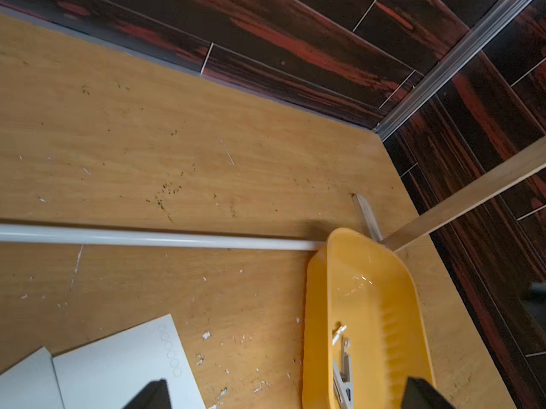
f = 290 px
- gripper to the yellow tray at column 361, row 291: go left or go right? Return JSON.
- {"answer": "right"}
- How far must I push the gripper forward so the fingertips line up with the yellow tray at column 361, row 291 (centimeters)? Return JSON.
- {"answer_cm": 29.0}
